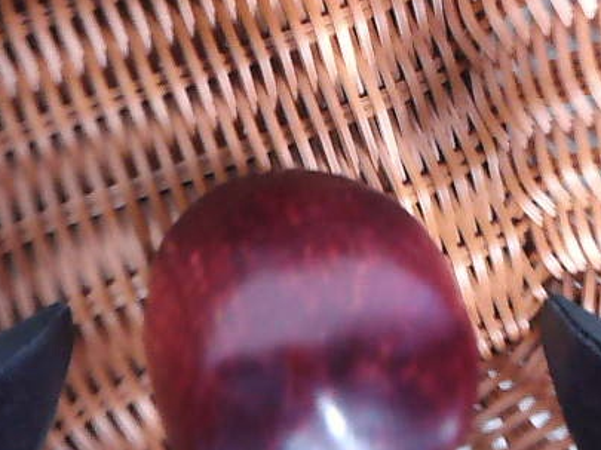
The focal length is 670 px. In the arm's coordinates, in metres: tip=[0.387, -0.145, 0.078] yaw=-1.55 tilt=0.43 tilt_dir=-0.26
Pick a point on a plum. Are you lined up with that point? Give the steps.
Plum: at (313, 340)
Where the gripper would land: (314, 317)
Gap right in the image ≈ -0.002 m
Gap up in the image ≈ -0.001 m
Image right, in the arm's axes = (cos(yaw), sin(yaw)) = (cos(-1.55), sin(-1.55)) = (0.021, -1.000)
Image up, in the arm's axes = (-sin(yaw), cos(yaw)) = (1.000, 0.021)
Move = gap right * image right + gap up * image up = -0.002 * (0.021, -1.000) + (-0.001) * (1.000, 0.021) = (-0.001, 0.002) m
Target = tip + move = (0.387, -0.145) + (-0.001, 0.002) = (0.386, -0.143) m
Distance to move = sqrt((-0.001)^2 + 0.002^2) = 0.002 m
Lined up (within 0.02 m)? 0.002 < 0.02, so yes
